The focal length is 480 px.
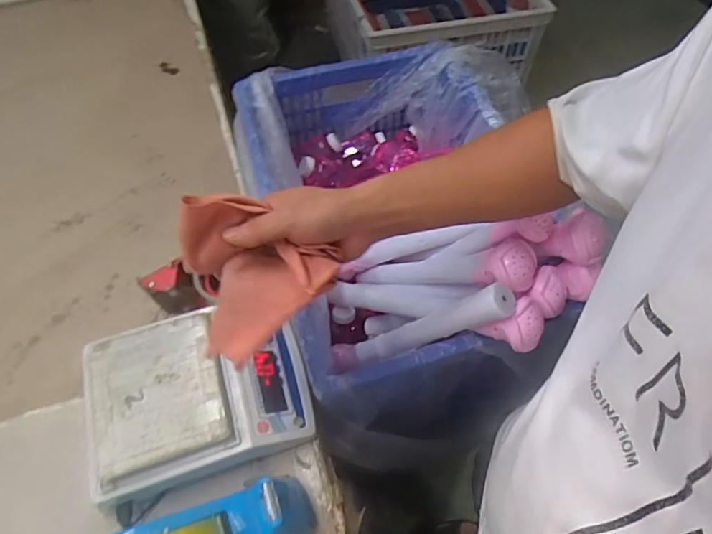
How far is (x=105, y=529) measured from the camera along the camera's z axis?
0.512m

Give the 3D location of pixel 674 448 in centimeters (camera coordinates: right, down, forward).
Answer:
(15.7, 9.0, 22.5)

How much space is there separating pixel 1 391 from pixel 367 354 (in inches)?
17.34

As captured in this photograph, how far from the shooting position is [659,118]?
254 mm

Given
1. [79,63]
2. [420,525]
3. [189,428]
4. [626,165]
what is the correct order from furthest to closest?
[420,525] → [79,63] → [189,428] → [626,165]

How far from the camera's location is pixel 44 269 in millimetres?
695

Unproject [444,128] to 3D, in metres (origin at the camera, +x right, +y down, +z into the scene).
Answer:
(0.151, -0.232, 0.796)

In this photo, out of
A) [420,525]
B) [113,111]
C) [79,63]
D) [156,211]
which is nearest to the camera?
[156,211]

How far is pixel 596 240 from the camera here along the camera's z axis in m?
0.477

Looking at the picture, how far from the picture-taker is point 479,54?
2.497 ft

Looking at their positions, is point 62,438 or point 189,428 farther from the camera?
point 62,438

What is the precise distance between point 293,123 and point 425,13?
1.868 meters

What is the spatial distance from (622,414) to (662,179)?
136 mm

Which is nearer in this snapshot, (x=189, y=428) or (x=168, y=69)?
(x=189, y=428)

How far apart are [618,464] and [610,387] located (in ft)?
0.144

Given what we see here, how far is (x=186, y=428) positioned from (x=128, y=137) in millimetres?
547

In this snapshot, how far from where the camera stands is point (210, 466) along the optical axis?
1.632 feet

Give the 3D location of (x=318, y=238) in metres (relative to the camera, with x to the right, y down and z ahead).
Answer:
(-0.029, -0.023, 0.387)

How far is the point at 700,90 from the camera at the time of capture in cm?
22.2

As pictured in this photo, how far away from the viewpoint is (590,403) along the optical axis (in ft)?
0.961

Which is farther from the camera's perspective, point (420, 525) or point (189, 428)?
point (420, 525)

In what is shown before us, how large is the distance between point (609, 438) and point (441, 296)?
301mm

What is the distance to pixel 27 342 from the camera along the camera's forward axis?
25.10 inches
